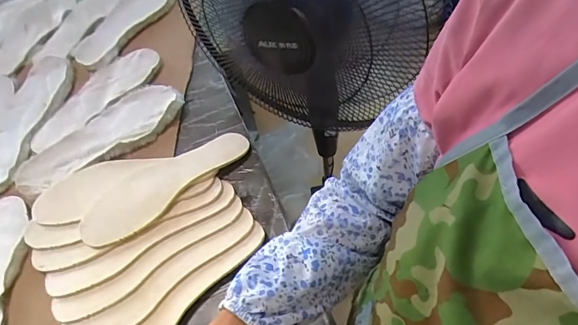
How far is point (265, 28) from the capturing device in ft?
1.665

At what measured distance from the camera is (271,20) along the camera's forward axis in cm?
50.4

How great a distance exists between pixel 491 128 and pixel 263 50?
14.09 inches

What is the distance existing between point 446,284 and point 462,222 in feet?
0.125

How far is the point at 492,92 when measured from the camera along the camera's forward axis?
214mm

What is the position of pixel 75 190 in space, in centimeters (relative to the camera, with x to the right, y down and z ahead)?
(-32.2, 4.2, 58.1)

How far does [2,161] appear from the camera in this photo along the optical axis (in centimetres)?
62.2

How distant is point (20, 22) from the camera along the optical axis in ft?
2.666

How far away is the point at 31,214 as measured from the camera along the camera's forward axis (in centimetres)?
56.8

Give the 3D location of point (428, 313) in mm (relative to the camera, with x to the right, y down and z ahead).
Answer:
(91, 99, 252)

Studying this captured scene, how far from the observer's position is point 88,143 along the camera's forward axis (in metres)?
0.633

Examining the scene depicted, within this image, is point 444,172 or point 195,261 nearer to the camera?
point 444,172

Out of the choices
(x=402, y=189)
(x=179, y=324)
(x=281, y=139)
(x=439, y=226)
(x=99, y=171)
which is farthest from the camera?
(x=281, y=139)

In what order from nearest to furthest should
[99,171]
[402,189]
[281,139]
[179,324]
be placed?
1. [402,189]
2. [179,324]
3. [99,171]
4. [281,139]

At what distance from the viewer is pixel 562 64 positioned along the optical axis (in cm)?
18.9

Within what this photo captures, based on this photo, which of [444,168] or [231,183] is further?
[231,183]

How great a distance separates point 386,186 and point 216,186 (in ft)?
1.045

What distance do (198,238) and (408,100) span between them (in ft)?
1.163

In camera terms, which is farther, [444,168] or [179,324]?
[179,324]

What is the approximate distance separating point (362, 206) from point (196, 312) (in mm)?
282

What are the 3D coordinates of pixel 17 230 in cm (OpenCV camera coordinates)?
(-39.7, 9.9, 56.2)

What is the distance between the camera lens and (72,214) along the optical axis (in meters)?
0.560

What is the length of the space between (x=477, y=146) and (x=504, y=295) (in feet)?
0.268
